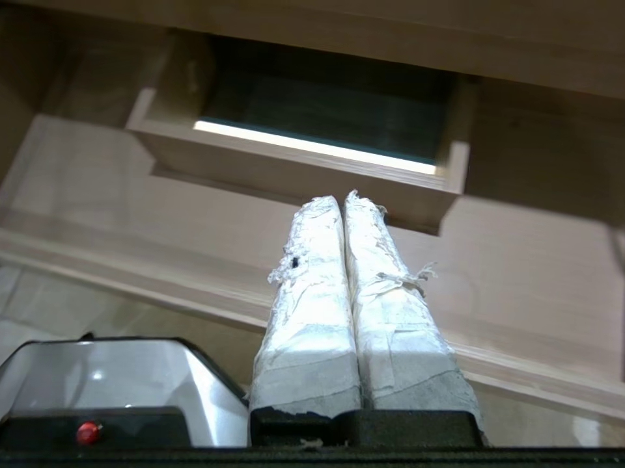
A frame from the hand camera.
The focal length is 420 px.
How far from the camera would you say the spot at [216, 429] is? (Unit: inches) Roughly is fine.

21

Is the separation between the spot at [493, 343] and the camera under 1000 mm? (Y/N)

Y

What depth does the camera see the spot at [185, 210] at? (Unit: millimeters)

618

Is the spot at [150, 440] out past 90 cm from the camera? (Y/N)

N

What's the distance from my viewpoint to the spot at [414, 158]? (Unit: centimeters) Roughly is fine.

67

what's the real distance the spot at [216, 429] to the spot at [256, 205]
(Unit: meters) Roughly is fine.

0.31

